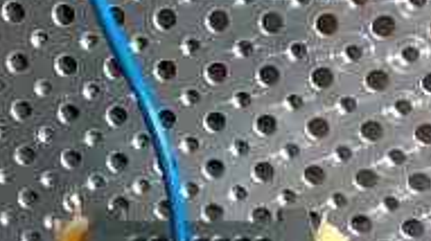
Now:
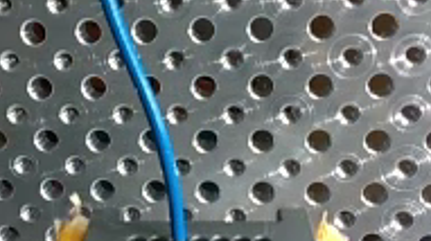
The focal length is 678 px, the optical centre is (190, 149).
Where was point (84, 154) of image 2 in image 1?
[103, 128]
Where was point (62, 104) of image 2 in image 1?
[85, 81]
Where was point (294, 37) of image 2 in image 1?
[301, 31]
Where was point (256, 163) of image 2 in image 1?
[259, 145]
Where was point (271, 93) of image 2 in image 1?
[277, 82]
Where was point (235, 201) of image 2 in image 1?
[238, 178]
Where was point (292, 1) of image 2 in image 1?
out of view
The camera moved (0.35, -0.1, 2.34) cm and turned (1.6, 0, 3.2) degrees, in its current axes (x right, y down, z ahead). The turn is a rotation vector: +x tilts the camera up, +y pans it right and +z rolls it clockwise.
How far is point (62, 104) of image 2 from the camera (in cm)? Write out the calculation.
In image 1: (85, 81)
Lens distortion: small
With the camera's turn undone = (85, 81) rotated by (-1.6, 0, -3.2) degrees = (82, 106)
Shift in x = 82 - 62 = 20 px
Pixels from centre = 82 - 190 = -108 px
Depth = (focal length × move right - pixels from centre × move ahead) / shift = (678 × 0.35 - (-108) × 2.34) / 20 = (237.3 - (-252.72)) / 20 = 490.02 / 20 = 24.5 cm
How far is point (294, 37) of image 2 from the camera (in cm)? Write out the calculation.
In image 1: (301, 31)
Lens distortion: small
With the camera's turn undone = (301, 31) rotated by (-1.6, 0, -3.2) degrees = (294, 44)
Shift in y = 44 - 37 = 7 px, too small to triangulate
Depth ≈ 22.9 cm
